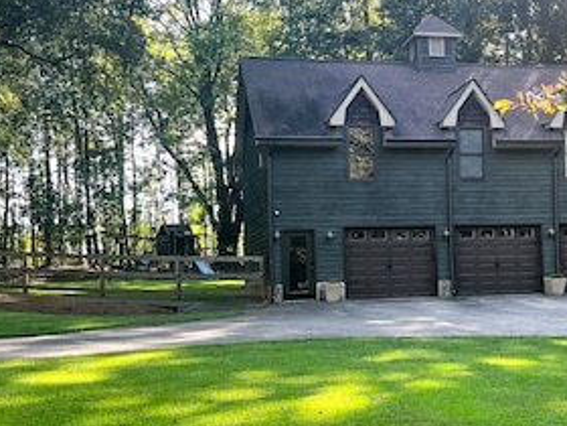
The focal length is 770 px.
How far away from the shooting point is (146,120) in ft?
147

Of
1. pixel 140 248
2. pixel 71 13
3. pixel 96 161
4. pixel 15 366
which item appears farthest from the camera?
pixel 140 248

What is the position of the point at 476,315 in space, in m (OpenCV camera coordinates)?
(4.53, 2.40, 17.43)

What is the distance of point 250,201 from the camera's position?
28507 mm

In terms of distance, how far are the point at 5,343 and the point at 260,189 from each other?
1339 cm

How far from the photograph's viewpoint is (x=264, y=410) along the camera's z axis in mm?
7205

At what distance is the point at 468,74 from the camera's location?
27.4 m

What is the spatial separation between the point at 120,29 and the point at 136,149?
2916 cm

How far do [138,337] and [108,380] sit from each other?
4837 millimetres

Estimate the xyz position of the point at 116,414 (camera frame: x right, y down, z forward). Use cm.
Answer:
(-150, 185, 730)

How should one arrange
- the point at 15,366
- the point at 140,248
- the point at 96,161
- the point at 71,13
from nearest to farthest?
1. the point at 15,366
2. the point at 71,13
3. the point at 96,161
4. the point at 140,248

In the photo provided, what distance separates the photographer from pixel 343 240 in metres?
24.2

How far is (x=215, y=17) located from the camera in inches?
1530

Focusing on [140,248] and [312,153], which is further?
[140,248]

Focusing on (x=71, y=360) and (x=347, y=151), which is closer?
(x=71, y=360)

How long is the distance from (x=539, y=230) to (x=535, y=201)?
95 cm

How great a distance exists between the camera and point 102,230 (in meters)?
47.5

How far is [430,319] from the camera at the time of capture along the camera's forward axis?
54.0 ft

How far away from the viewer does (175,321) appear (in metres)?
17.2

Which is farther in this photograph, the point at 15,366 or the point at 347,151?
the point at 347,151

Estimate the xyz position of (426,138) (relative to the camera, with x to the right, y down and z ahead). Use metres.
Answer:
(4.57, -2.36, 24.14)

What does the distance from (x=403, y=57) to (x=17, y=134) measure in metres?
16.7

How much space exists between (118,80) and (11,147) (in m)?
11.6
